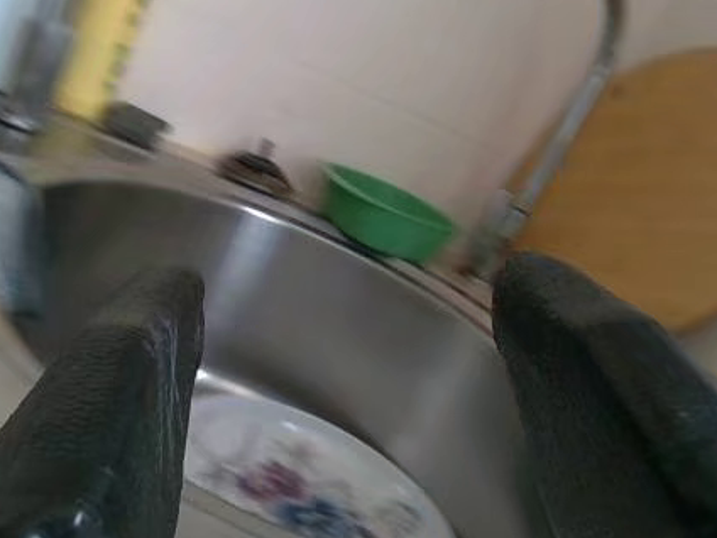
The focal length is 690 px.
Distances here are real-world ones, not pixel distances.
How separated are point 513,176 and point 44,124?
48.4 cm

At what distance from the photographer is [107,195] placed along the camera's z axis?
463 mm

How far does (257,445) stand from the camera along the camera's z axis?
21.01 inches

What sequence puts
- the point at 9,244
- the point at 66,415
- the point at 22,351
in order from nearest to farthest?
1. the point at 66,415
2. the point at 22,351
3. the point at 9,244

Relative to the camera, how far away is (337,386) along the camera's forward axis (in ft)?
1.920

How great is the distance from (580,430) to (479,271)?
0.604 meters

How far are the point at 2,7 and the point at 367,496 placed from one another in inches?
17.86

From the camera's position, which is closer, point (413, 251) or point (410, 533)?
point (410, 533)

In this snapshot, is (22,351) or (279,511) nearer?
(22,351)

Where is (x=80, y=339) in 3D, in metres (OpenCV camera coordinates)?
(-0.030, 0.008, 0.071)

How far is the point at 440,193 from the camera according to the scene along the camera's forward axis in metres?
0.740

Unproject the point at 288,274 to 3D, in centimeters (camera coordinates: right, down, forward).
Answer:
(-5.9, 0.4, 57.4)

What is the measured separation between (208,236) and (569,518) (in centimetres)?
48.5

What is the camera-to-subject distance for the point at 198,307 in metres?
0.095

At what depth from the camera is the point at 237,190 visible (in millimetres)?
574

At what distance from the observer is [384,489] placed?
54.0 cm

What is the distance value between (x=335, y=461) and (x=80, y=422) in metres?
0.516

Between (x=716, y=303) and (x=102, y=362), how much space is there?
539 mm

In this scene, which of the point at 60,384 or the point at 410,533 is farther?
the point at 410,533

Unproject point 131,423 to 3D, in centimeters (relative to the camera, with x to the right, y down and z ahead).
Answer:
(-2.1, 1.4, 6.2)

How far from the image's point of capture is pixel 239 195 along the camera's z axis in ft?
1.851

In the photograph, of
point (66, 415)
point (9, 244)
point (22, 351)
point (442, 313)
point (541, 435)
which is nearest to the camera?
point (66, 415)

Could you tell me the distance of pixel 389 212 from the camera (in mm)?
577
